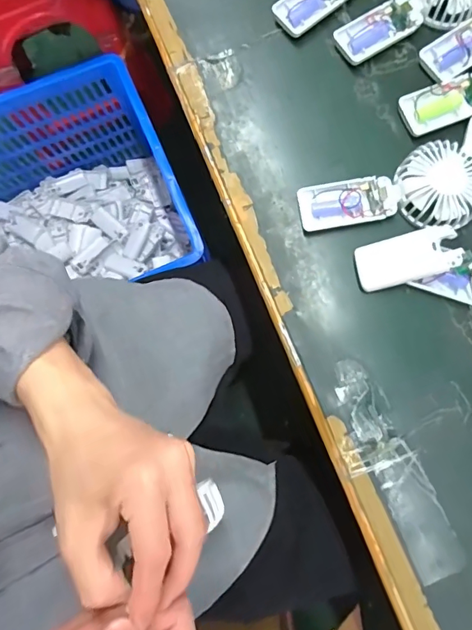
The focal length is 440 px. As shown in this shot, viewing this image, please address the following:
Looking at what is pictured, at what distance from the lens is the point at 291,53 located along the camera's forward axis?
47.2cm

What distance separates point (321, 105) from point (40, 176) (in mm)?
822

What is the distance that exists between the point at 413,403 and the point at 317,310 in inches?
4.88

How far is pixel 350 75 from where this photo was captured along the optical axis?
0.456 m

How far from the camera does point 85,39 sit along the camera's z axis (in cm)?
124.0

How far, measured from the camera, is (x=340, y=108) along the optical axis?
0.455 meters

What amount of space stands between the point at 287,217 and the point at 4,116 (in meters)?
0.715

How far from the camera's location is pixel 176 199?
0.786m

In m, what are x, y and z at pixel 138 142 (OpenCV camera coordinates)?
(-0.237, -0.431, 1.082)

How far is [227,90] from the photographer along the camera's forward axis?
1.549ft

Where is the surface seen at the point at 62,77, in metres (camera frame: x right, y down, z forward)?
(-0.327, -0.454, 0.830)

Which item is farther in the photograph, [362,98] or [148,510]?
[362,98]

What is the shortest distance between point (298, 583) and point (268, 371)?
512mm

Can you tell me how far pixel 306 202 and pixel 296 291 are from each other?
0.090 meters

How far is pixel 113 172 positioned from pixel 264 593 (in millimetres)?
962

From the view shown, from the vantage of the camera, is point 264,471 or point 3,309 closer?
point 3,309

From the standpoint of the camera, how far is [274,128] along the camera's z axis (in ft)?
1.519

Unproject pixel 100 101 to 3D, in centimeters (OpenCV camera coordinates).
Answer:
(-28.4, -45.5, 92.3)

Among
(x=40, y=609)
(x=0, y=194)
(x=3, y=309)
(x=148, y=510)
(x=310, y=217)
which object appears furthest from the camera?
(x=0, y=194)

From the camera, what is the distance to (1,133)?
900 millimetres

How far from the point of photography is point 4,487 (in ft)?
1.056

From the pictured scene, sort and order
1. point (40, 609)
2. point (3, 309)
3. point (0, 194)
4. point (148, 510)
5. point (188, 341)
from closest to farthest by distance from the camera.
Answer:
point (148, 510) → point (3, 309) → point (40, 609) → point (188, 341) → point (0, 194)
